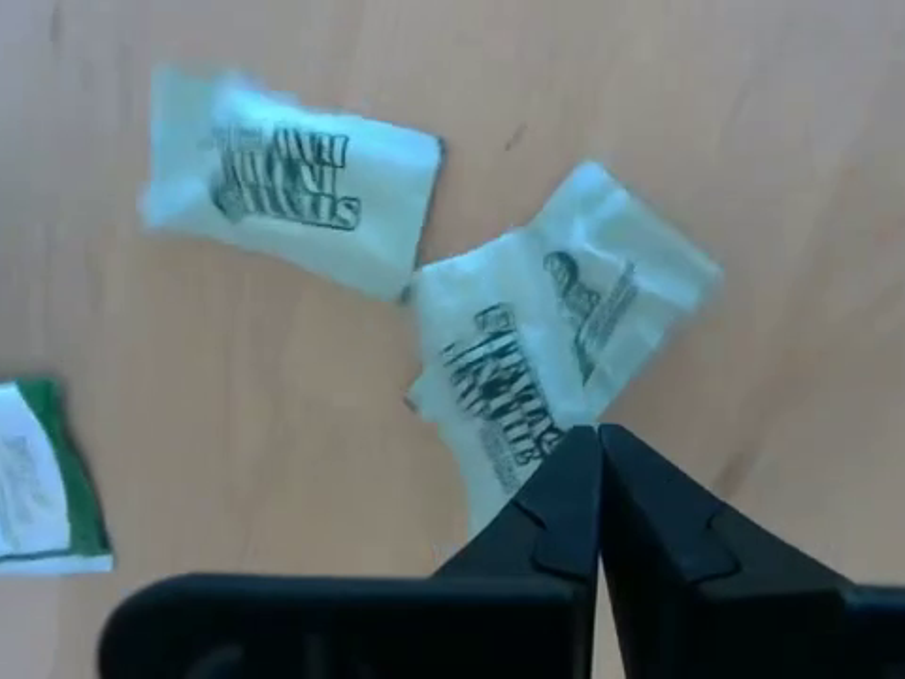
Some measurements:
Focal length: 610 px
What depth does the camera see the green packet at? Give it in millimetres. Digits only. 158
Not the length, the width: how wide is the white sachet at column 289, row 180? Give it in millimetres. Digits only. 32
Q: distance between the white sachet at column 289, row 180 and the green packet at column 25, row 515? Give it in millimetres. Digits only. 117
